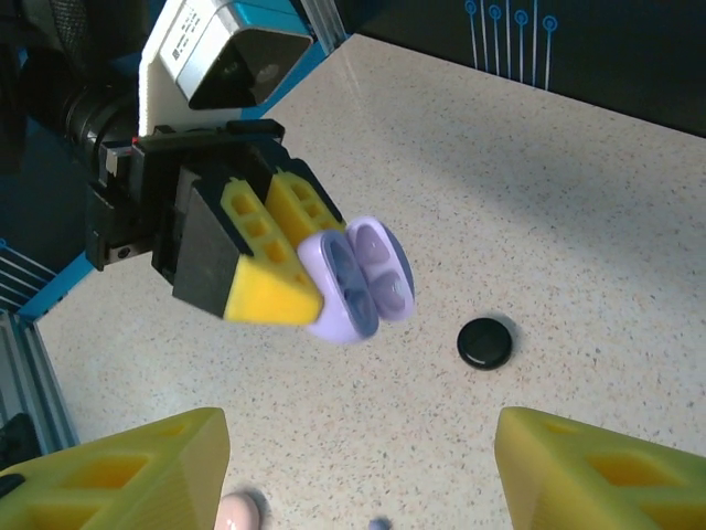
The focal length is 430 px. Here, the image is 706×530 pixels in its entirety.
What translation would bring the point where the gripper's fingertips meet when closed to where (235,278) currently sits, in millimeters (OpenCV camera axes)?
(-48, -31, 75)

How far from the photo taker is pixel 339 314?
0.175 metres

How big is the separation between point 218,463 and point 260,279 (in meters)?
0.085

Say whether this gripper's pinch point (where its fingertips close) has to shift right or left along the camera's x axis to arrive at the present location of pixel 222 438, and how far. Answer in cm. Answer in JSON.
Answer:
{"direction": "left", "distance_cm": 2.9}

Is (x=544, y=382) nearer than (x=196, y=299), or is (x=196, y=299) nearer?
(x=196, y=299)

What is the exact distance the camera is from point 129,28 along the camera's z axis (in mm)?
206

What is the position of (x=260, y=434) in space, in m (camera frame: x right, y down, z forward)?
(-0.095, 0.167, 0.436)

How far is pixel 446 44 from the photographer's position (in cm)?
61.3

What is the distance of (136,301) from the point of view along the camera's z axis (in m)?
0.597

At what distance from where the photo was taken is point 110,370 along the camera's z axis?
21.61 inches

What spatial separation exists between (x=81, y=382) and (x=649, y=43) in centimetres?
74.9

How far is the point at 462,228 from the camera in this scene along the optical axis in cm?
47.8

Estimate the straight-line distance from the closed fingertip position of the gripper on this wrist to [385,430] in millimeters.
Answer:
325

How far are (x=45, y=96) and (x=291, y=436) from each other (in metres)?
0.340

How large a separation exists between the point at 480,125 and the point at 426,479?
0.416m

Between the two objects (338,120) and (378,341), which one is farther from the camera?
(338,120)

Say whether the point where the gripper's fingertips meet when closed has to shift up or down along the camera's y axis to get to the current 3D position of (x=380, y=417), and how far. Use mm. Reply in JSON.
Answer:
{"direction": "down", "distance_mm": 104}

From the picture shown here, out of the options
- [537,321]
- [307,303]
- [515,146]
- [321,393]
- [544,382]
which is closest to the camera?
[307,303]

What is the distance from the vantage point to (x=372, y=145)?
595 mm

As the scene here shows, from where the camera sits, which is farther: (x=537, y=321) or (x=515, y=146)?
(x=515, y=146)

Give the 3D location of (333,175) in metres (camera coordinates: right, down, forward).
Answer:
(-0.028, -0.129, 0.590)

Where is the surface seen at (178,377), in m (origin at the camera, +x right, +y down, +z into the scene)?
(-0.208, 0.127, 0.507)

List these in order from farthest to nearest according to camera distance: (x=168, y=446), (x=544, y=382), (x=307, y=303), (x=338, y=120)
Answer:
(x=338, y=120) > (x=544, y=382) > (x=307, y=303) > (x=168, y=446)

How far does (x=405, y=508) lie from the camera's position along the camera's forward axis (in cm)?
35.8

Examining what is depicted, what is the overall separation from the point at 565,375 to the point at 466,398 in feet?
0.284

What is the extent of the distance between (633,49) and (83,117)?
485 mm

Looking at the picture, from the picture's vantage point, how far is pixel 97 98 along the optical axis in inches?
8.15
